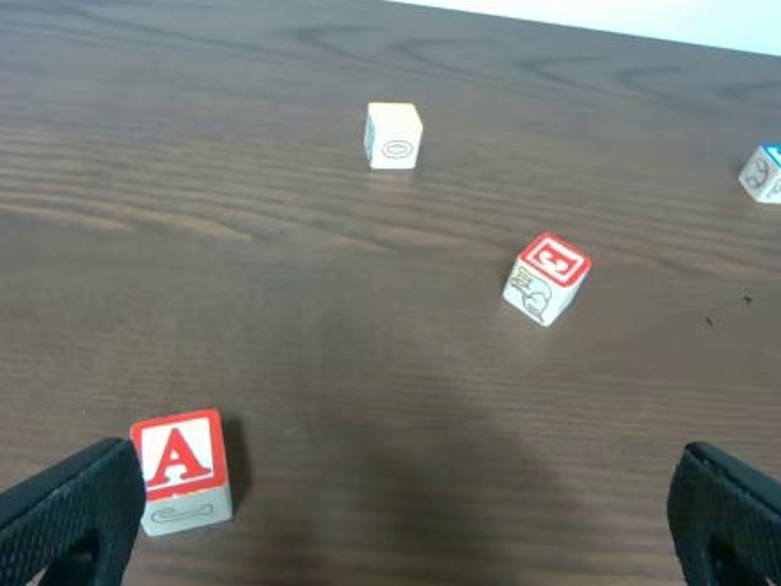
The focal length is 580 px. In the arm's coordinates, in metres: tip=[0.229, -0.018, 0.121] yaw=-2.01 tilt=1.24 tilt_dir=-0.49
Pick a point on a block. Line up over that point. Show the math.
Block: at (552, 265)
Spot straight below the gripper: below the picture
Error right in the picture ≈ 0.093 m
Error up in the picture ≈ 0.162 m
Picture right, in the arm's axes = (cos(yaw), sin(yaw)) = (cos(-2.01), sin(-2.01)) = (-0.425, -0.905)
Picture up, in the arm's axes = (-sin(yaw), cos(yaw)) = (0.905, -0.425)
Move = error right × picture right + error up × picture up = 0.093 × (-0.425, -0.905) + 0.162 × (0.905, -0.425) = (0.107, -0.153) m
New position = tip + move = (0.229, -0.018) + (0.107, -0.153) = (0.336, -0.171) m
Distance to move = √(0.107² + (-0.153)²) = 0.187 m
Already lined up (within 0.02 m)? 0.187 ≥ 0.02, so no
